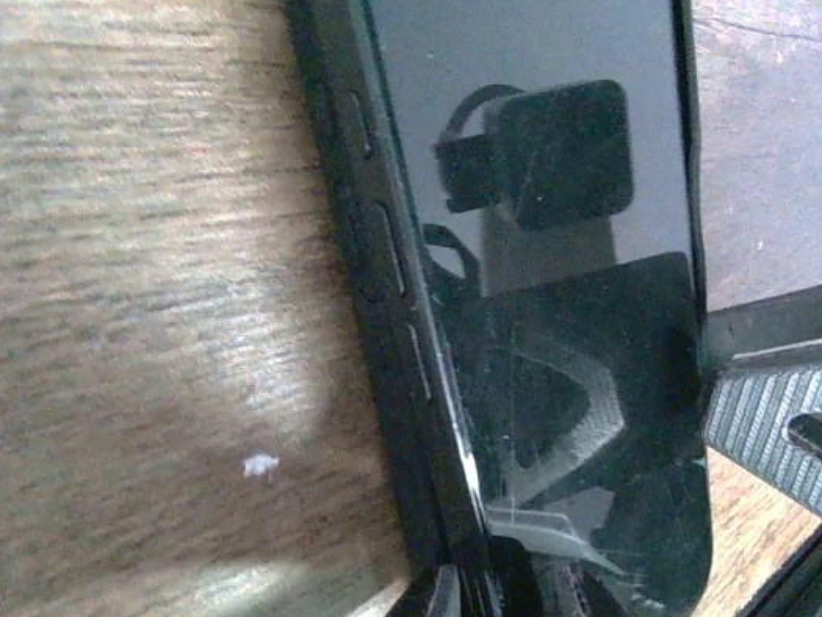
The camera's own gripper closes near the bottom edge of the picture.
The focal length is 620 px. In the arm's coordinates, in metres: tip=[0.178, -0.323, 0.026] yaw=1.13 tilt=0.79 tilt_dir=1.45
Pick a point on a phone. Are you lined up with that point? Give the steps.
Phone: pixel (508, 141)
Spot straight below the gripper: (504, 600)
Gap right in the image ≈ 0.004 m
Gap up in the image ≈ 0.068 m
Image right, in the arm's axes = (cos(yaw), sin(yaw)) = (cos(1.13), sin(1.13)) = (0.427, 0.904)
Image up, in the arm's axes = (-sin(yaw), cos(yaw)) = (-0.904, 0.427)
Move = gap right × image right + gap up × image up = 0.004 × (0.427, 0.904) + 0.068 × (-0.904, 0.427) = (-0.060, 0.033) m
Goal = tip + move = (0.178, -0.323) + (-0.060, 0.033) = (0.118, -0.290) m
Length of the move = √((-0.060)² + 0.033²) = 0.068 m
Lined up (within 0.02 m)? 0.068 ≥ 0.02, so no
